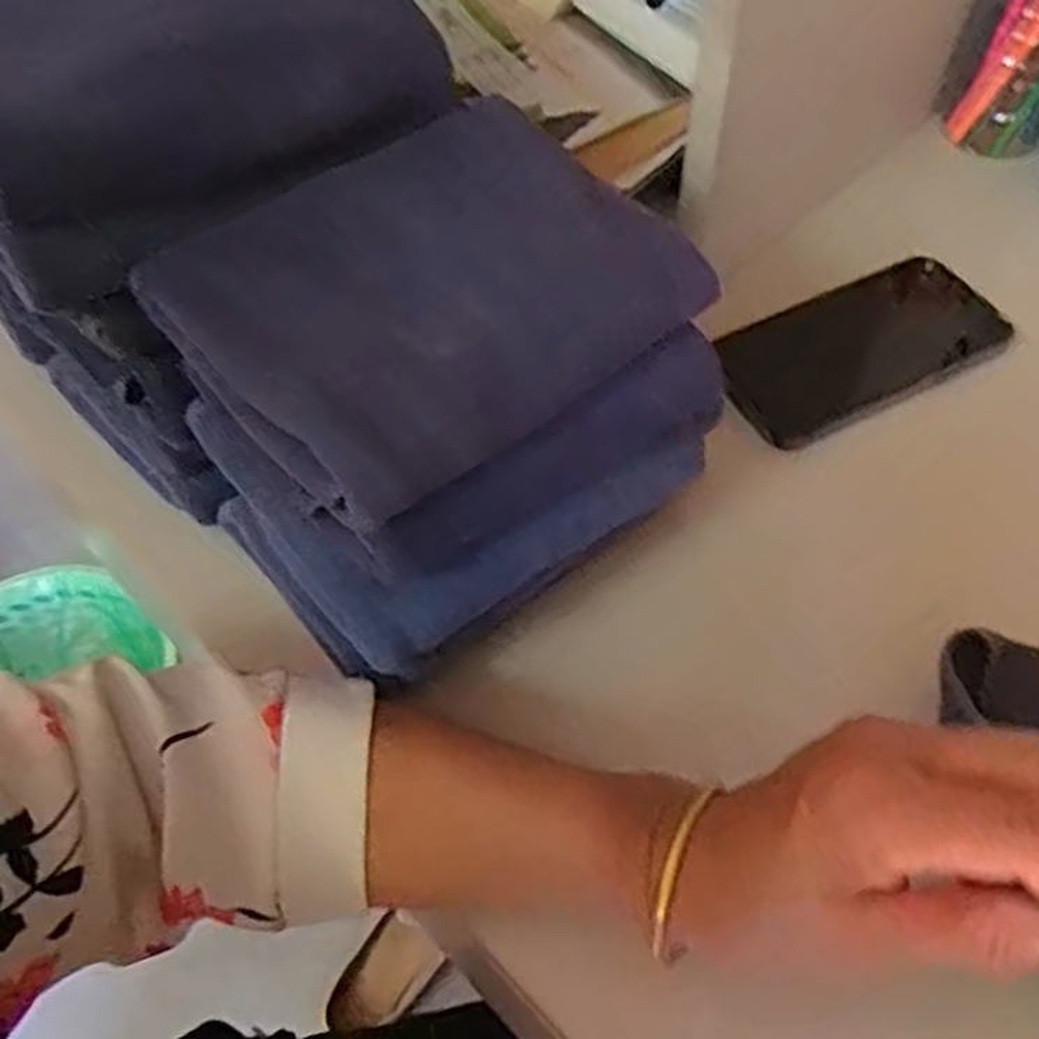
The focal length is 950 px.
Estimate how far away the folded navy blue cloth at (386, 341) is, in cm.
32.4
